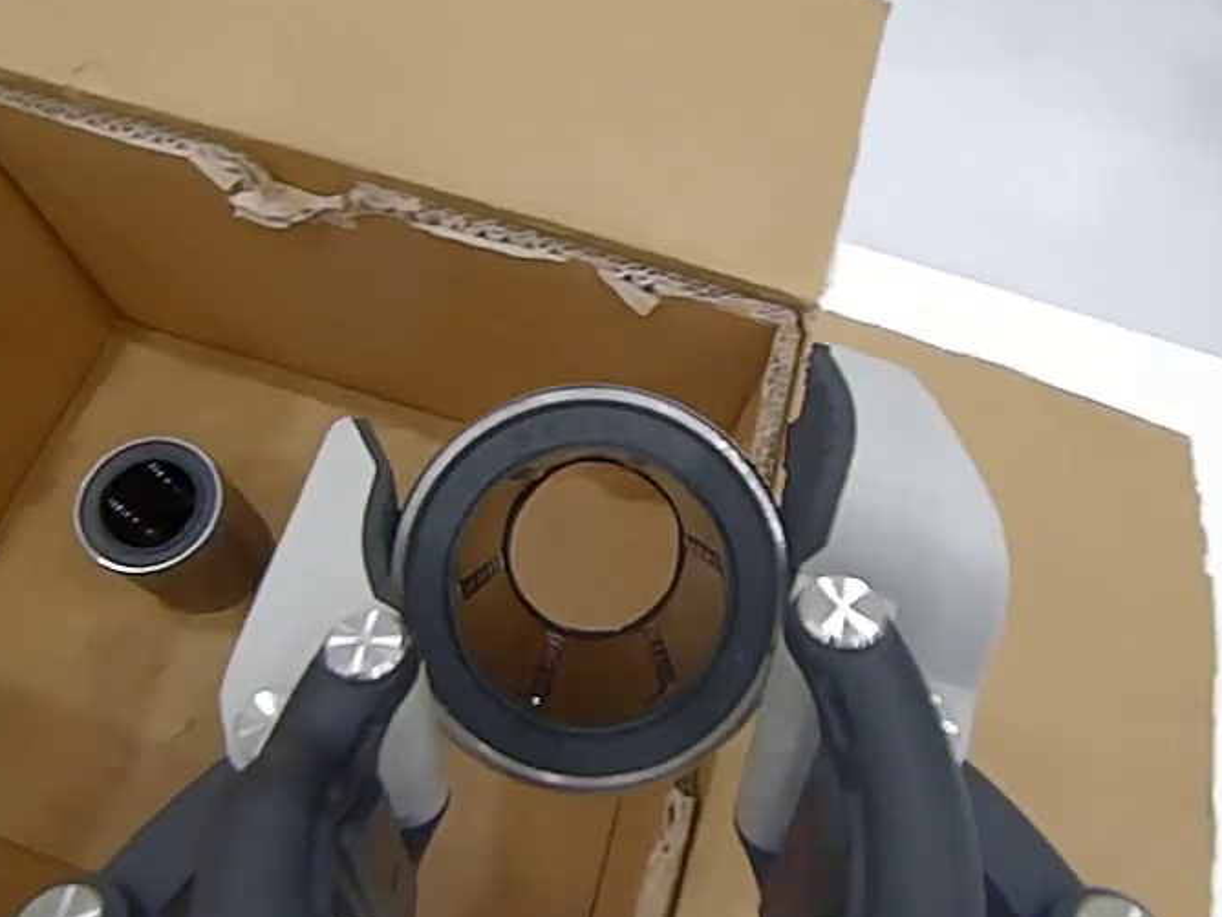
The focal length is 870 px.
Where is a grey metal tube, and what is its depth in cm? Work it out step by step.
Pixel: (589, 747)
Opposite edges: (519, 398), (673, 776)
Size in pixels = sqrt((673 - 519)**2 + (776 - 398)**2) = 408 px
Physical size ~ 4.9 cm
Depth = focal length * physical size / size in pixels = 870 * 4.9 / 408 = 10.4 cm
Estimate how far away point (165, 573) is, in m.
0.301
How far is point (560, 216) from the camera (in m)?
0.263
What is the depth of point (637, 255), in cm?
26.3
